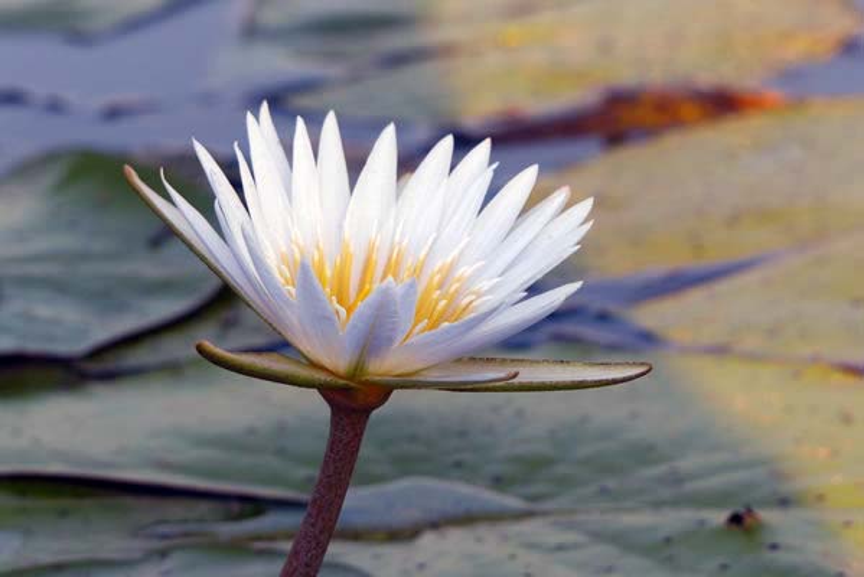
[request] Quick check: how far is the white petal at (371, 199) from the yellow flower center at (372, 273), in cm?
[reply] Just about 1.7 centimetres.
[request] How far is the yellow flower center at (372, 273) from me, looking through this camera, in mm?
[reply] Estimated at 436 millimetres.
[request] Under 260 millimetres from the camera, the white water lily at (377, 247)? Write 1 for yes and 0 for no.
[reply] 0
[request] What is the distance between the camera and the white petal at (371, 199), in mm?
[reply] The camera is 439 millimetres from the white petal at (371, 199).
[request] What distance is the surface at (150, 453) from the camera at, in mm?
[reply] It's 552 millimetres away.
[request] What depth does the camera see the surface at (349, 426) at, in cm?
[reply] Roughly 39.8 centimetres from the viewpoint.
